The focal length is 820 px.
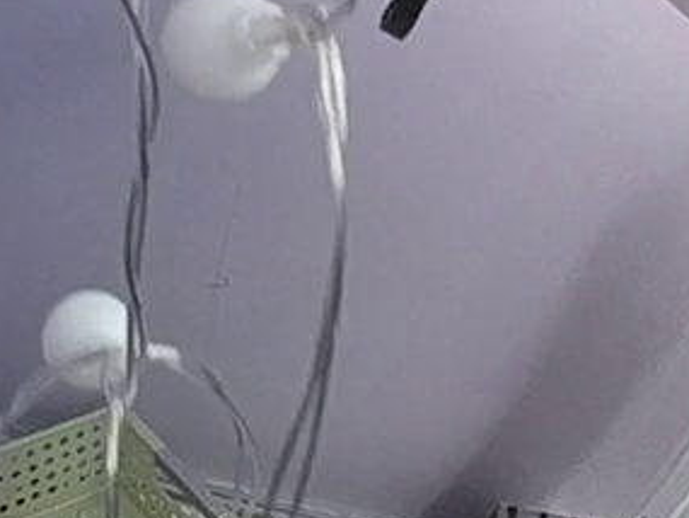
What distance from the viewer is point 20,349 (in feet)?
2.357

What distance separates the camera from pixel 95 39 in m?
0.571

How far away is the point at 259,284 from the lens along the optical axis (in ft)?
2.128

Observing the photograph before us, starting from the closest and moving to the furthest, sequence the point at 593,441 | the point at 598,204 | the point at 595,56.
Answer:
the point at 595,56 → the point at 598,204 → the point at 593,441

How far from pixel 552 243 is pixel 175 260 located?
29.7 cm

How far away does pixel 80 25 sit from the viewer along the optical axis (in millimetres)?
566

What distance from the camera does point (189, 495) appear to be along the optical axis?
0.587 meters

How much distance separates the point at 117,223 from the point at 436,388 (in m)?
0.295

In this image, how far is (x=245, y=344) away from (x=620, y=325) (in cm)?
30.7

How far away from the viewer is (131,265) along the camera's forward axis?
64.6cm

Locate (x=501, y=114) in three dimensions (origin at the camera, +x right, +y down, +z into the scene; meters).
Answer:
(0.111, -0.099, 0.558)

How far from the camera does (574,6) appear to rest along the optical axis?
51.5 centimetres

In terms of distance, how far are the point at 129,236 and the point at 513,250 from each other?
0.302 m

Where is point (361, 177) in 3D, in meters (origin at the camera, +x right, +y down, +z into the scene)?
(0.012, -0.059, 0.595)

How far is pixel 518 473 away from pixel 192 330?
314 mm

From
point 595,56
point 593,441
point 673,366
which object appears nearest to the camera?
point 595,56

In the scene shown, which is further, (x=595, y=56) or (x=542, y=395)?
(x=542, y=395)

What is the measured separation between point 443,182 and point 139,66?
0.784ft

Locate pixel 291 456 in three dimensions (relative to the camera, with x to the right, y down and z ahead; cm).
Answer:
(-4.6, 17.9, 72.8)

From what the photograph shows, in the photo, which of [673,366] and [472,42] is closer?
[472,42]

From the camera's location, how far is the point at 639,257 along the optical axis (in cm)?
59.5

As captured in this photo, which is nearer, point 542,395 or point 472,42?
point 472,42

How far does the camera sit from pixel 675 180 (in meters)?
0.563
